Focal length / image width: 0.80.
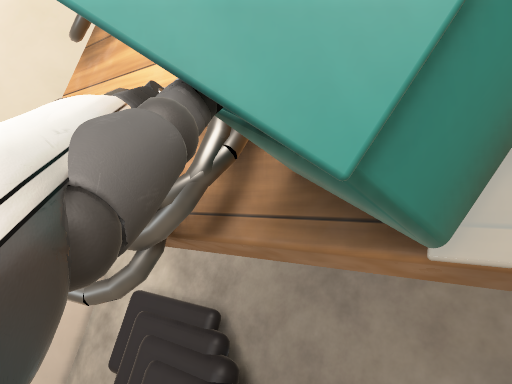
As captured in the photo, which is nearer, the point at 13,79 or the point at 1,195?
the point at 1,195

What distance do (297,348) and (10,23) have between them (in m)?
1.528

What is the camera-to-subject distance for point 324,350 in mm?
1069

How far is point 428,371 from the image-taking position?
2.971 feet

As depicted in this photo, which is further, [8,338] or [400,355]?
[400,355]

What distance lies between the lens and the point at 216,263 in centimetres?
143.1

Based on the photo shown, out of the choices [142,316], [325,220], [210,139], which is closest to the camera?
[325,220]

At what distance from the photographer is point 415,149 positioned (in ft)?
0.485

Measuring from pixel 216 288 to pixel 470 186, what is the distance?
127.0cm

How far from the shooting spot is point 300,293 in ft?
3.871

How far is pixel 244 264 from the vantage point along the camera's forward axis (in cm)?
135.2

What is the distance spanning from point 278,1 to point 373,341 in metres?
1.013

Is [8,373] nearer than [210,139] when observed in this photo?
Yes

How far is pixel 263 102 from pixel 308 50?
0.021 metres

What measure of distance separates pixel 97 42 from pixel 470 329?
91.7 cm

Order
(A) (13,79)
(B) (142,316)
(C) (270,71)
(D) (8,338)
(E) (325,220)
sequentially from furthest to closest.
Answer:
(A) (13,79)
(B) (142,316)
(E) (325,220)
(C) (270,71)
(D) (8,338)

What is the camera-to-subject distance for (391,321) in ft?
3.266

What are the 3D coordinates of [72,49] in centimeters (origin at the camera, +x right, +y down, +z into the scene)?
(-76.2, -59.2, 171.0)

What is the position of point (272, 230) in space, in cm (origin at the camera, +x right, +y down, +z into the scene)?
(1.1, 2.5, 26.9)

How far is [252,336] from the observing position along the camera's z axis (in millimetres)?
1221

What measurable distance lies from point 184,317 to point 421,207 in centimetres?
127.5

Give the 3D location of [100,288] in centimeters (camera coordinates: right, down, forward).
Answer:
(-11.6, 7.2, 30.7)

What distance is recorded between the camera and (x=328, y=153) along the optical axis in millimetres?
125
